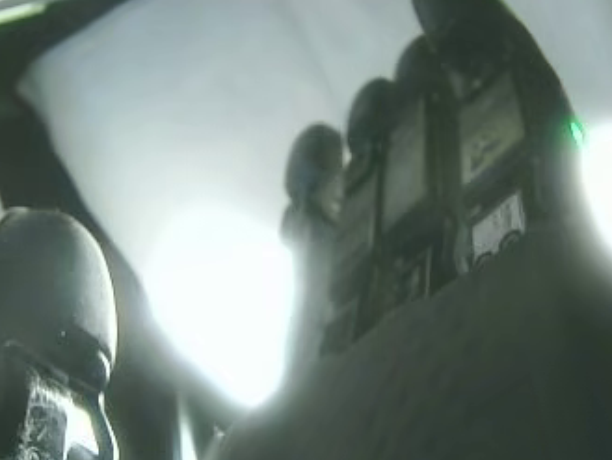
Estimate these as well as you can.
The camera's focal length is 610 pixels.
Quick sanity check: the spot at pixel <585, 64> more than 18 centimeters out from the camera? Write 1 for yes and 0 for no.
1
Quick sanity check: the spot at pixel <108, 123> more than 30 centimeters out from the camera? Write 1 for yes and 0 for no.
1
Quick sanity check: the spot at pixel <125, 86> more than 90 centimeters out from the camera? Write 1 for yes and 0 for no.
0
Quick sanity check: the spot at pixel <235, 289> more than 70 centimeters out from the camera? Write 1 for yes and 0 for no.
0
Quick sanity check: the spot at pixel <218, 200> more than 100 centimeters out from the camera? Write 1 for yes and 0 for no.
0
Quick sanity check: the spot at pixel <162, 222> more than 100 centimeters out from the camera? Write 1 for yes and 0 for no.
0
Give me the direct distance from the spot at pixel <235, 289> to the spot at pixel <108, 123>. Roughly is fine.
18 centimeters
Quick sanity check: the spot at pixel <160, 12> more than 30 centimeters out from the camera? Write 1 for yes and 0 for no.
1
